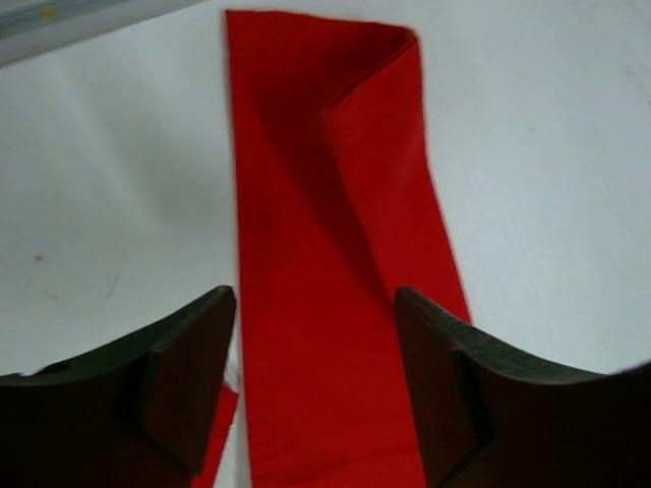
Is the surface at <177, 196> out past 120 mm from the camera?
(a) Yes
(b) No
a
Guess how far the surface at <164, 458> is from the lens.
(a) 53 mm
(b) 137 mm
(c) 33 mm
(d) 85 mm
d
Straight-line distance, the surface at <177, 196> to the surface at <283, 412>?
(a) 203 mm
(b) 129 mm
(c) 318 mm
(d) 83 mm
b
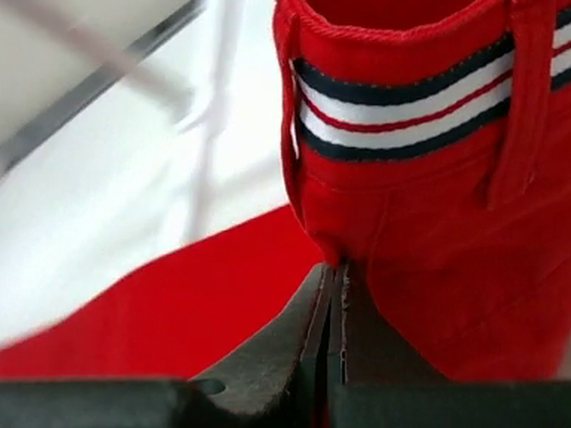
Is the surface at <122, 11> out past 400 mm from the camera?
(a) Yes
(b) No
a
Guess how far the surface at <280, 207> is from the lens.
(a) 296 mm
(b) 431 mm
b
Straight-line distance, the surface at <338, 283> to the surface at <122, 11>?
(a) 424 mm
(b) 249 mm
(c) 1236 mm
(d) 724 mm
d
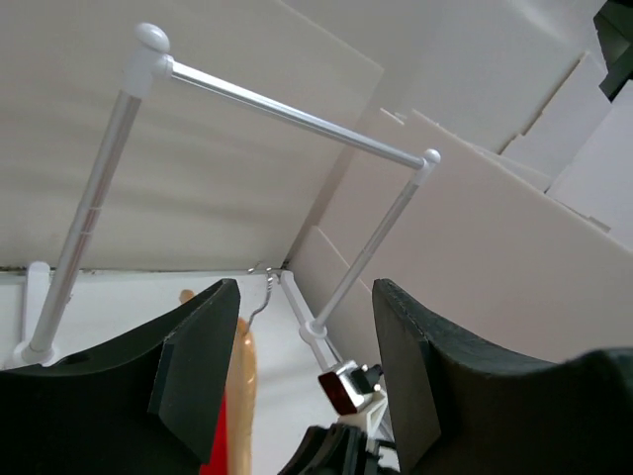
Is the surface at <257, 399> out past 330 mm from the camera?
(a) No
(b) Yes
b
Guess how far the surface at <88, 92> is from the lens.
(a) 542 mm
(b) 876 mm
a
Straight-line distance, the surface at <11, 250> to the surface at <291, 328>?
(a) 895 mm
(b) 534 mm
b
